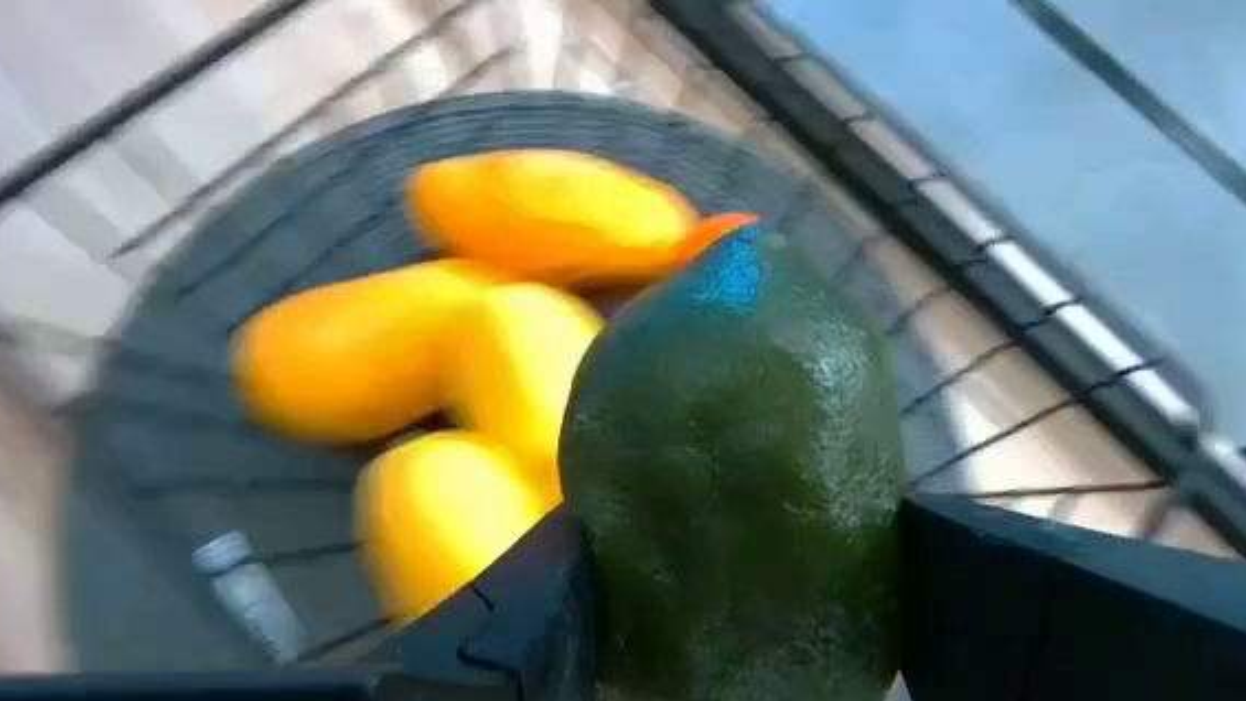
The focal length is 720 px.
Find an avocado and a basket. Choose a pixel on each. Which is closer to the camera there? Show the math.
Avocado: at (731, 470), depth ~ 8.3 cm
Basket: at (678, 87), depth ~ 36.7 cm
Compare the depths: 8.3 < 36.7
Answer: avocado
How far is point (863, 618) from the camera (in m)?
0.086
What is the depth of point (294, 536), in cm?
28.5
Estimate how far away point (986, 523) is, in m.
0.079
